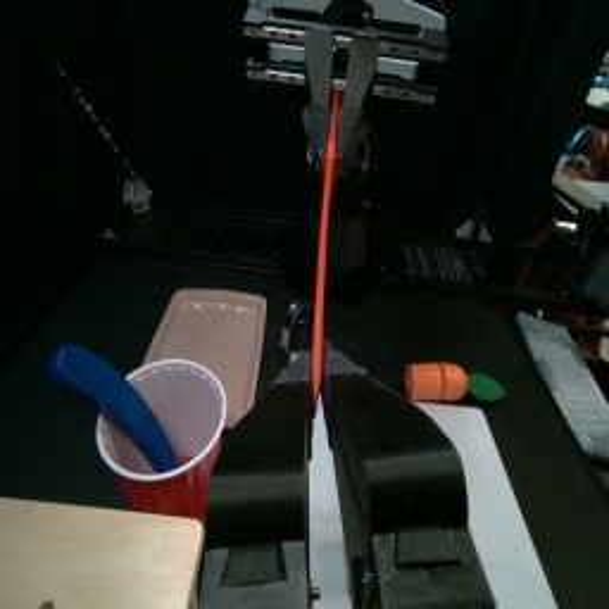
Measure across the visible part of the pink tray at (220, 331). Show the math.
Actual span ~ 15.4 cm
Edge pixels: (152, 347), (258, 363)
Apparent span = sqrt((258 - 152)**2 + (363 - 347)**2) = 107 px
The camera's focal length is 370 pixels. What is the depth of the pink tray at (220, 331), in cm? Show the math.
Distance = focal length * actual span / apparent span = 370 * 15.4 / 107 = 53.3 cm
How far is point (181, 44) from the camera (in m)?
0.761
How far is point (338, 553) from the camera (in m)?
0.348
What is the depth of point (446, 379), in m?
0.510
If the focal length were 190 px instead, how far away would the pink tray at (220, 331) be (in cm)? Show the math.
Distance = focal length * actual span / apparent span = 190 * 15.4 / 107 = 27.3 cm
